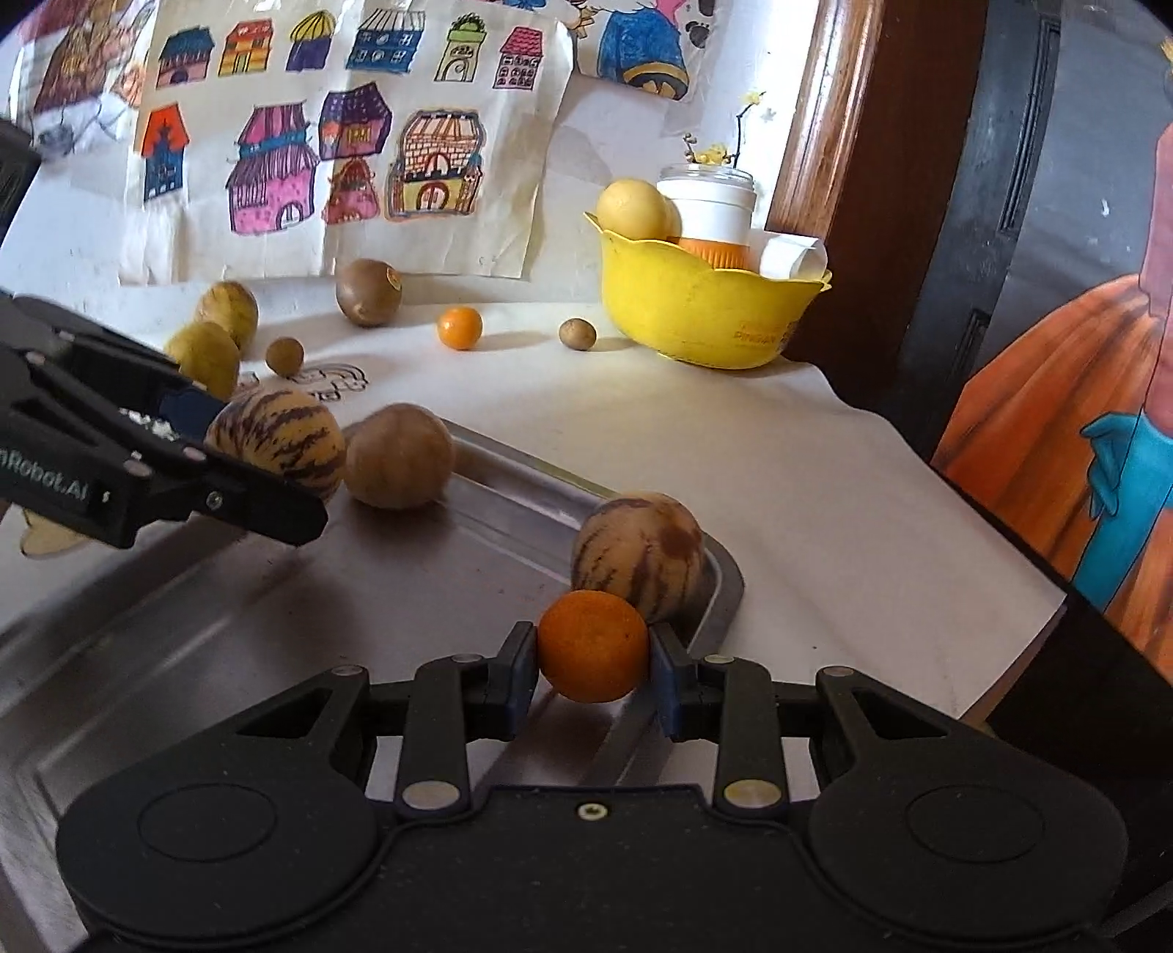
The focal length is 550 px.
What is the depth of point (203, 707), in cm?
13.5
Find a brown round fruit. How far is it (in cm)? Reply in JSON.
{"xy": [368, 289], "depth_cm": 38.1}
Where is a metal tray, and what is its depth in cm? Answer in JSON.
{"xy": [197, 623], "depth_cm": 15.9}
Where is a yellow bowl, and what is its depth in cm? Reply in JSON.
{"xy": [706, 316], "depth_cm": 38.9}
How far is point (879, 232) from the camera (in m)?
0.471
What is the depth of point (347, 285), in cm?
38.0
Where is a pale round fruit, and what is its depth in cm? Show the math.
Pixel: (401, 454)
Edge pixels: (399, 404), (399, 509)
Size in pixels = 509 − 404 = 105 px
Actual size ≈ 4.5 cm
Depth = focal length × actual size ÷ size in pixels = 550 × 4.5 ÷ 105 = 23.6 cm
